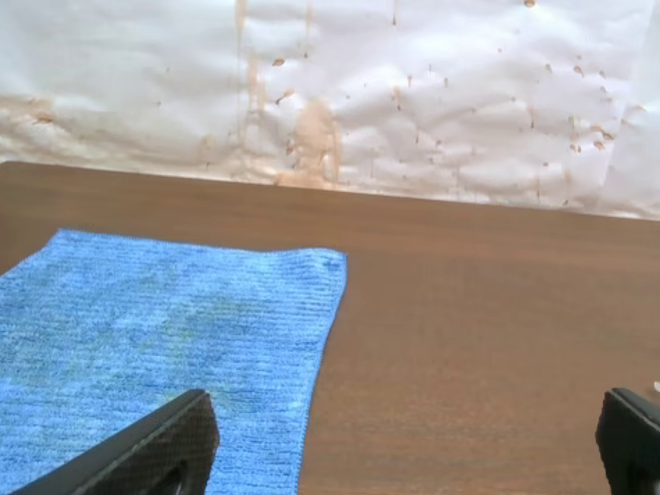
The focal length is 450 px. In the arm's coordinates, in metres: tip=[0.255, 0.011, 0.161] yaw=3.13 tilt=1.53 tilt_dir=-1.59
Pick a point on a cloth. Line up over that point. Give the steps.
Cloth: at (128, 349)
Where the gripper would land: below the picture
Gap right in the picture ~ -0.196 m
Gap up in the picture ~ 0.176 m
Picture right, in the arm's axes = (cos(yaw), sin(yaw)) = (cos(3.13), sin(3.13)) = (-1.000, 0.012)
Picture up, in the arm's axes = (-sin(yaw), cos(yaw)) = (-0.012, -1.000)
Move = gap right * picture right + gap up * picture up = -0.196 * (-1.000, 0.012) + 0.176 * (-0.012, -1.000) = (0.194, -0.178) m
New position = tip + move = (0.255, 0.011) + (0.194, -0.178) = (0.449, -0.167) m
Length of the move = sqrt(0.194**2 + (-0.178)**2) = 0.263 m
Already lined up (within 0.02 m)? 0.263 >= 0.02, so no
